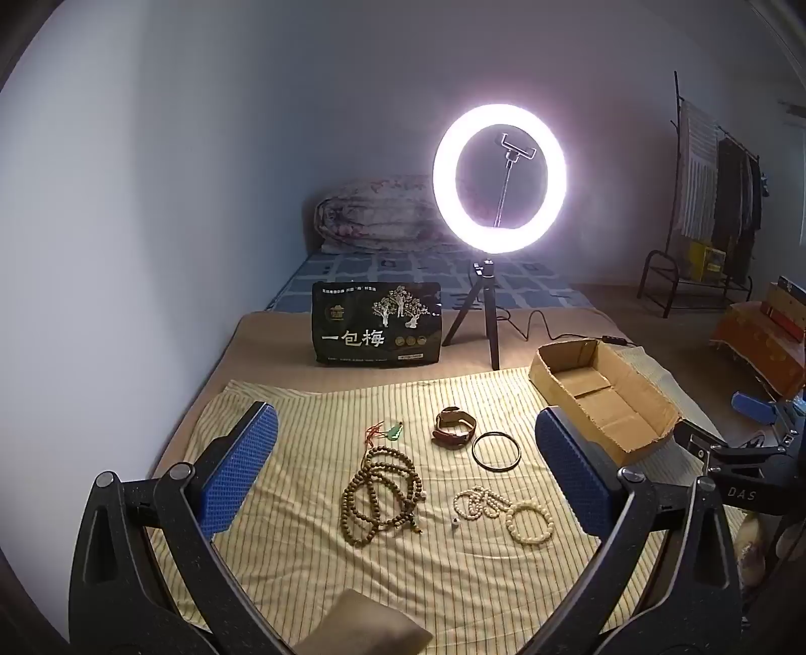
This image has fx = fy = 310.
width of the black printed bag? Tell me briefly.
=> Best guess: 15.1 cm.
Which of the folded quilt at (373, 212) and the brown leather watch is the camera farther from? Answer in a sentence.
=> It would be the folded quilt.
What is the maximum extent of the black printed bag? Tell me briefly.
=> 23.7 cm or so.
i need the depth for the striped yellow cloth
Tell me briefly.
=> Roughly 23.1 cm from the viewpoint.
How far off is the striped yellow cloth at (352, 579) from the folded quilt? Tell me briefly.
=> Just about 122.4 cm.
